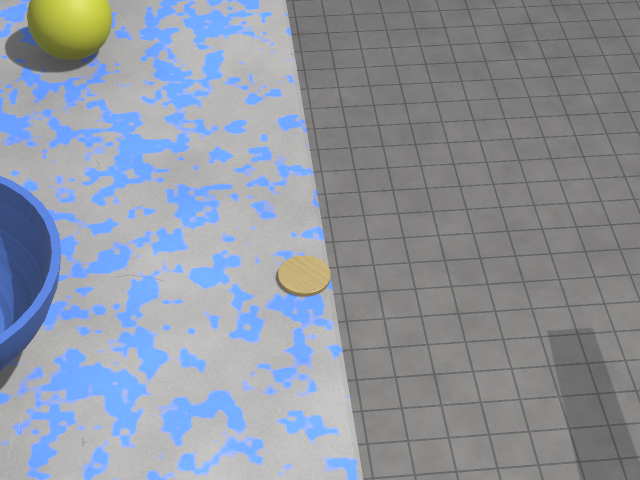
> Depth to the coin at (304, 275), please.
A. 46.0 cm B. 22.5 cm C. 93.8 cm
A
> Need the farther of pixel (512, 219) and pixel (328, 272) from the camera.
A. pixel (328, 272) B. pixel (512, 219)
B
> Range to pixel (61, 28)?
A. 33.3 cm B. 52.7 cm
B
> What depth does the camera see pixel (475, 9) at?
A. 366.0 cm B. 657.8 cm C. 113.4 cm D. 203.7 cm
D
